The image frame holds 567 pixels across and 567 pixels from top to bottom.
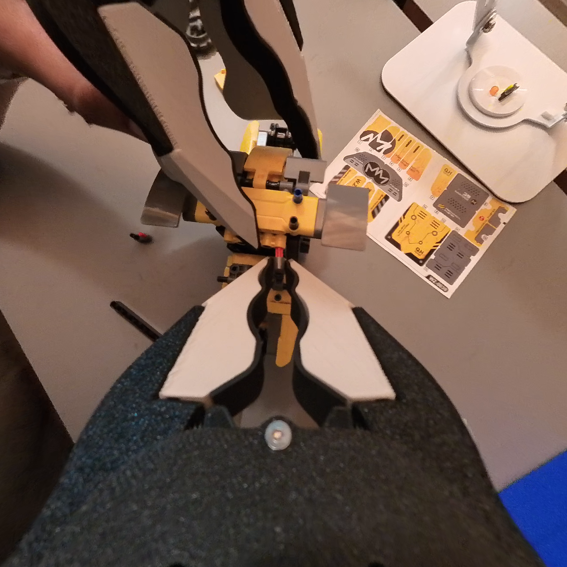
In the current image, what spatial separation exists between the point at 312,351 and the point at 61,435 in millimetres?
320

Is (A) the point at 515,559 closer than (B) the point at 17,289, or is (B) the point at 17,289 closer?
(A) the point at 515,559

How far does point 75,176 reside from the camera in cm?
27.3

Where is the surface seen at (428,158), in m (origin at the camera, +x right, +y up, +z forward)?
(0.166, 0.143, 0.272)

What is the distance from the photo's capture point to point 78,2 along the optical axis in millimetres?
69

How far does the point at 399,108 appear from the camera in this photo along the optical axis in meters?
0.28

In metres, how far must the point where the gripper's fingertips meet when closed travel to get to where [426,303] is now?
0.19

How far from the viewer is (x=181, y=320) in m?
0.09

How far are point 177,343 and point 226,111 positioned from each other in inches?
11.91

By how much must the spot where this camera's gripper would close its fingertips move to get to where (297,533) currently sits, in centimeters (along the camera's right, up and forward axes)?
(0.2, -5.6, -11.3)

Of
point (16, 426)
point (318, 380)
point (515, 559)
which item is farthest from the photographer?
point (16, 426)

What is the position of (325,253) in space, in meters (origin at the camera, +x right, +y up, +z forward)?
(0.046, 0.033, 0.261)

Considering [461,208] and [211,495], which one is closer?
[211,495]

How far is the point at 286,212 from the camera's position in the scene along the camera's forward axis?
0.456ft

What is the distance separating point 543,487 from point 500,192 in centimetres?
28.6

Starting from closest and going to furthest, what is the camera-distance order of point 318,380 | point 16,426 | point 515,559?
point 515,559
point 318,380
point 16,426

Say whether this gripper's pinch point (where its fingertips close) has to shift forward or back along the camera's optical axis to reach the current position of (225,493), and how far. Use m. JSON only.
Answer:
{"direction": "back", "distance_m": 0.109}

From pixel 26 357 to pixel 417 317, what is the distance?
418mm

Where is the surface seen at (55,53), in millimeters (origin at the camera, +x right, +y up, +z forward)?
(-90, 91, 94)

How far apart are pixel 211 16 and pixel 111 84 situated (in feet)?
0.26

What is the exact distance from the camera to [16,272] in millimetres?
260

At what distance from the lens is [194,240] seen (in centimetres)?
26.4

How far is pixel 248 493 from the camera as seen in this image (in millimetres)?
44

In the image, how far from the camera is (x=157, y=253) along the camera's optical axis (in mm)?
262

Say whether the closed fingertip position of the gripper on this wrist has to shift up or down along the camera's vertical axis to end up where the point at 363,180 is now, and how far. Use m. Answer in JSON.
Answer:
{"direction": "up", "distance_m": 0.102}

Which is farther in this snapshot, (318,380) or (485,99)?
(485,99)
